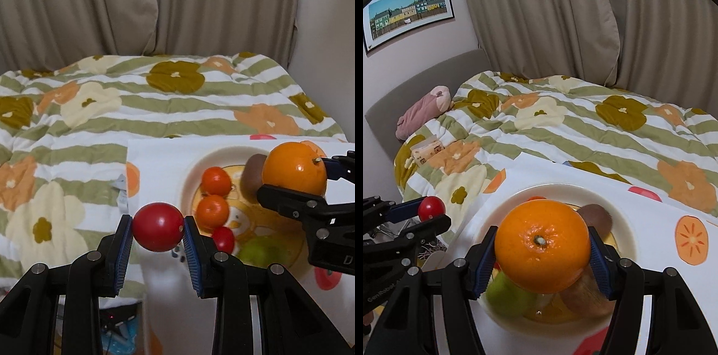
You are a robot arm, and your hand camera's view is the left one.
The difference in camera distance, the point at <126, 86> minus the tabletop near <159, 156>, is 44 cm.
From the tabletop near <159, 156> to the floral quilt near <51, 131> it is 53 cm.
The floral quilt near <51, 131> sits 57 cm from the camera.
